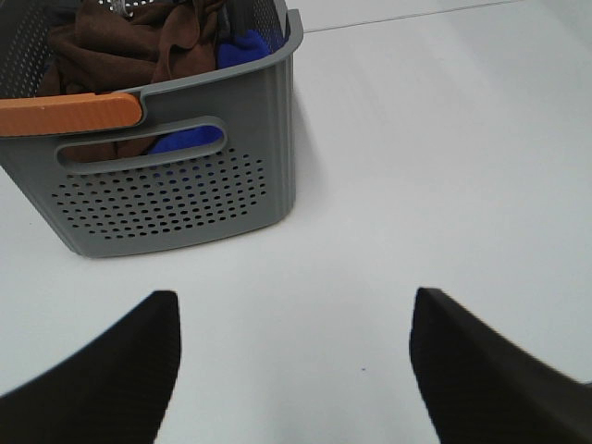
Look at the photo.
Measuring the orange handle at 66,114's sideways offset from the gripper along the camera's left-to-right axis, is it negative or positive?
negative
In the camera image, does the orange handle at 66,114 fail to be on the gripper's left?
no
Would turning the camera to the right make the basket at 184,184 drift toward the edge of the frame?
yes
Is less or more of the basket at 184,184 found on the photo's left half than on its right half?
more
